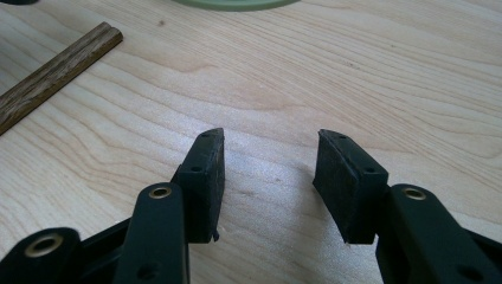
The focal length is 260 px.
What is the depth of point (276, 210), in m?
0.104
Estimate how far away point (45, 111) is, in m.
0.124
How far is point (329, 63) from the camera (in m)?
0.149
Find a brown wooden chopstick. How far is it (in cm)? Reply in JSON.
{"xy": [30, 92], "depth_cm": 12.4}
